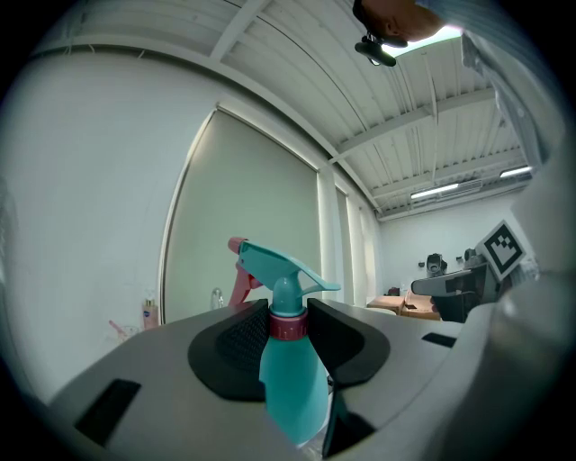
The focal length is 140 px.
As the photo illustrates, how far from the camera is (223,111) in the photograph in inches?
41.39

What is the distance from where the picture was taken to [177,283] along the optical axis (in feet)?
2.13

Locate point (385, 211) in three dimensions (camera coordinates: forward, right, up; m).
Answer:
(4.179, 3.411, 0.709)

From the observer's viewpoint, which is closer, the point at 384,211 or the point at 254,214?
the point at 254,214

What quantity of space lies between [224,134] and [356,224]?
2634mm

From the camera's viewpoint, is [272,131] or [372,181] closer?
[272,131]

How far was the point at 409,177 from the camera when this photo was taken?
2.52 meters

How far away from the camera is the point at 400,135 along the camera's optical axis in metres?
1.56

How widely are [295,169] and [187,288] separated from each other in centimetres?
171.3

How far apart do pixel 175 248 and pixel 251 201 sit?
69.5cm

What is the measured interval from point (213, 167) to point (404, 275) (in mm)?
5249

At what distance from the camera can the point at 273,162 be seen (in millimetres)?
1432

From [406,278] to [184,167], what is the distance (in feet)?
17.87

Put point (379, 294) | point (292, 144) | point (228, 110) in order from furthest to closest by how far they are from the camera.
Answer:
point (379, 294), point (292, 144), point (228, 110)

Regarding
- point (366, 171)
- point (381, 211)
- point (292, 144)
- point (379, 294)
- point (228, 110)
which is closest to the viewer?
point (228, 110)

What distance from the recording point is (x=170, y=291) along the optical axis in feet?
1.99

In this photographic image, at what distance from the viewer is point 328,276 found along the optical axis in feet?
5.32

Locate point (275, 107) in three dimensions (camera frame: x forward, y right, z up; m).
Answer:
(1.380, -0.168, 1.587)

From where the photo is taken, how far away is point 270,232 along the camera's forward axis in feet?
4.02

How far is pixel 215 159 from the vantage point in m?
0.96

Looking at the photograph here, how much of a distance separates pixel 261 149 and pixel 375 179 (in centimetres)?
276.8

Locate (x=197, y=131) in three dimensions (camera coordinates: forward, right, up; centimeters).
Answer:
(72.2, -64.5, 70.9)

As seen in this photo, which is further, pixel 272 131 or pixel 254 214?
pixel 272 131
